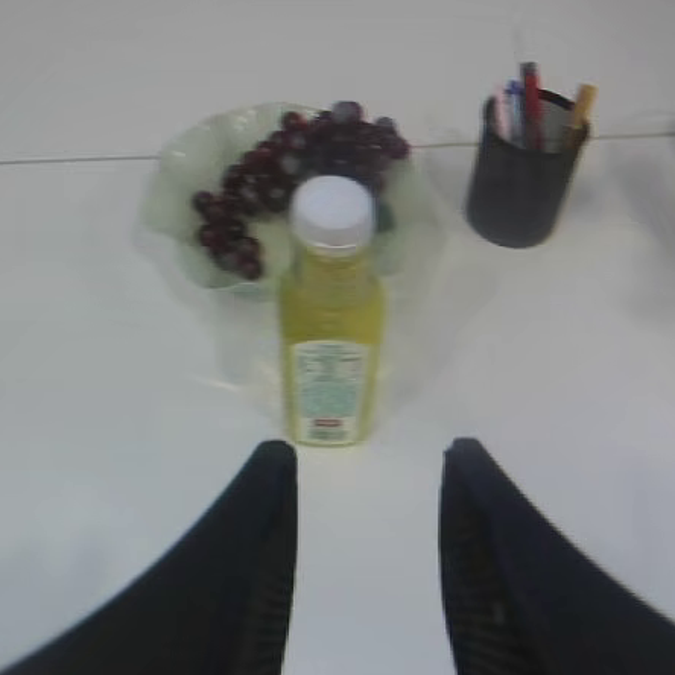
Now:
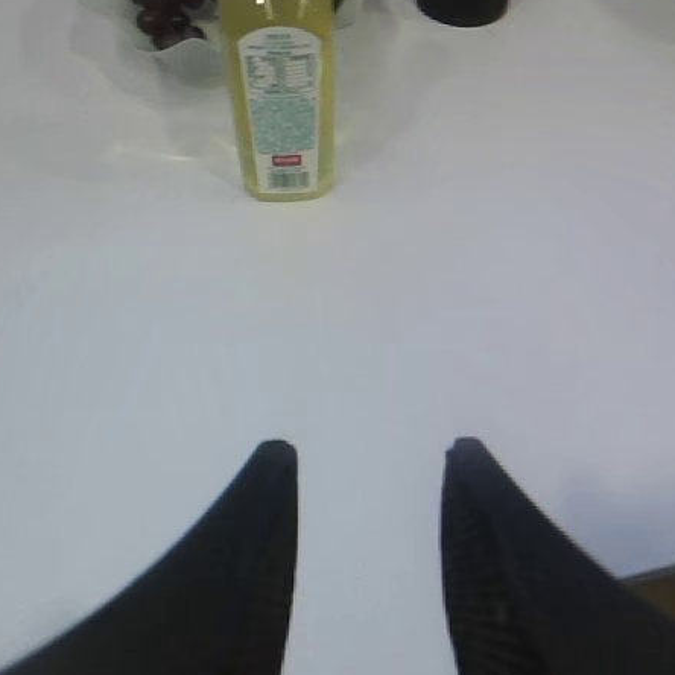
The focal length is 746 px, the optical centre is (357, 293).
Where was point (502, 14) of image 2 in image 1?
[550, 235]
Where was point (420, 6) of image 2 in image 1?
[469, 220]
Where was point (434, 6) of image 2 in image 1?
[482, 223]
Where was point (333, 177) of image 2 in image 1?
[371, 428]
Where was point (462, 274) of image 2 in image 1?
hidden
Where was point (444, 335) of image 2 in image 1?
hidden
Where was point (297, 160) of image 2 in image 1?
[337, 423]
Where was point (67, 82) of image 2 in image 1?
[127, 287]
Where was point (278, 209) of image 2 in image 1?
[315, 456]
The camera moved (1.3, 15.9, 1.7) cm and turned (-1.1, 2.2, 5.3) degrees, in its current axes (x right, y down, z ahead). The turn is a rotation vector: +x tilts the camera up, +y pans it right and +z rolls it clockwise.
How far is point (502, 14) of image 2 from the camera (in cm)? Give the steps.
In image 1: (550, 235)
Lens distortion: small
Without the rotation = (550, 235) rotated by (1.1, -2.2, -5.3) degrees = (513, 205)
Parallax in y = 205 - 14 = 191 px
Pixels from centre = 205 - 293 = -88 px
Depth = (focal length * move down - pixels from centre * move ahead) / parallax = (746 * 15.9 - (-88) * 1.7) / 191 = (11861.4 - (-149.6)) / 191 = 12011 / 191 = 62.9 cm
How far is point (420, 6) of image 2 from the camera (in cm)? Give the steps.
In image 1: (469, 220)
Lens distortion: small
Without the rotation = (469, 220) rotated by (1.1, -2.2, -5.3) degrees = (432, 197)
Parallax in y = 197 - 6 = 191 px
Pixels from centre = 197 - 293 = -96 px
Depth = (focal length * move down - pixels from centre * move ahead) / parallax = (746 * 15.9 - (-96) * 1.7) / 191 = (11861.4 - (-163.2)) / 191 = 12024.6 / 191 = 63.0 cm
